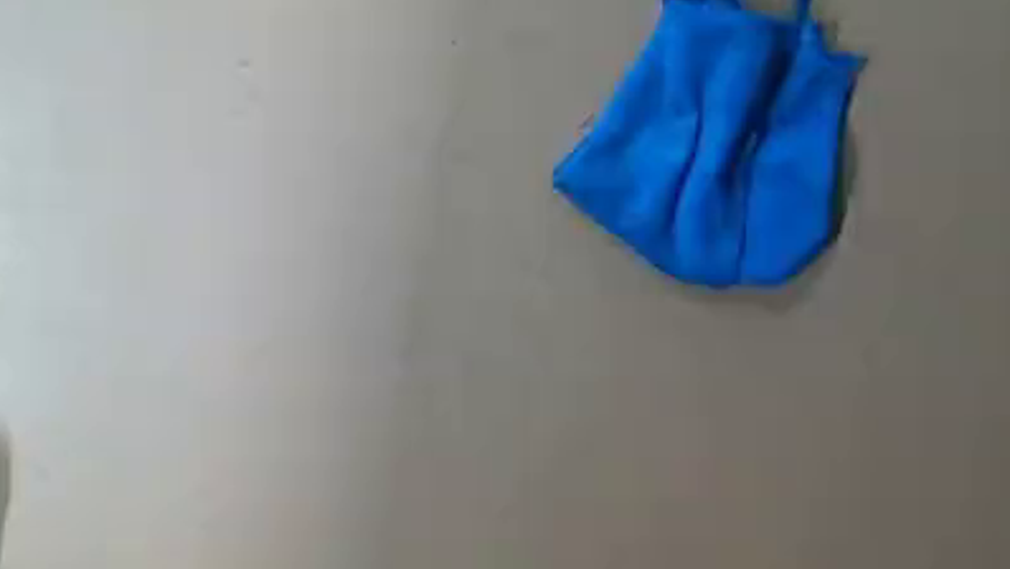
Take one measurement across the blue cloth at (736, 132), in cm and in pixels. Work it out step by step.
Real size: about 16.1 cm
Edges: (657, 266), (809, 11)
Size in pixels = sqrt((809 - 657)^2 + (266 - 11)^2) = 297 px
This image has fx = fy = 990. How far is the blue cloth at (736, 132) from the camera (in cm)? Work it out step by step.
Depth = focal length * real size / size in pixels = 990 * 16.1 / 297 = 53.7 cm
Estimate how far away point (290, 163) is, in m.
0.555
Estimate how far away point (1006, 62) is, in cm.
54.1
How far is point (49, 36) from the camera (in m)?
0.540
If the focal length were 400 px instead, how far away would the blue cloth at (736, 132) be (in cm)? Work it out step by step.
Depth = focal length * real size / size in pixels = 400 * 16.1 / 297 = 21.7 cm
